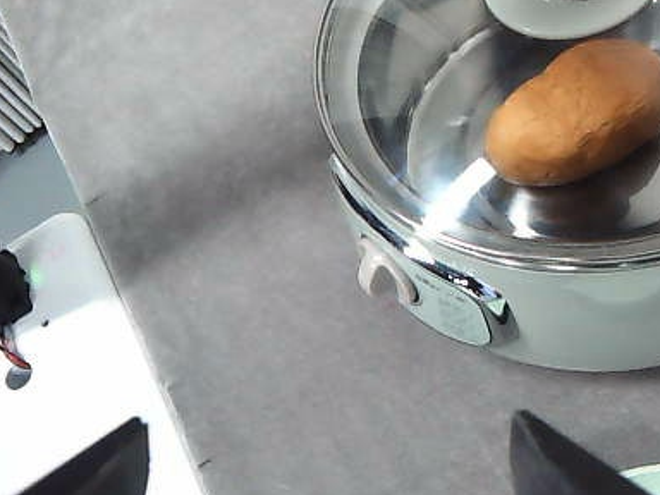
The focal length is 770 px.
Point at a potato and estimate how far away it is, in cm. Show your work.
Location: (600, 100)
Opposite edges: (545, 68), (613, 164)
Size in the image = √((613 − 545)² + (164 − 68)²) = 118 px
Physical size ≈ 5.7 cm
Distance from the camera = focal length × physical size ÷ size in the image = 770 × 5.7 ÷ 118 = 37.2 cm
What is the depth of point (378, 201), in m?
0.337
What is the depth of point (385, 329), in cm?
45.1
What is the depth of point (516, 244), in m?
0.305
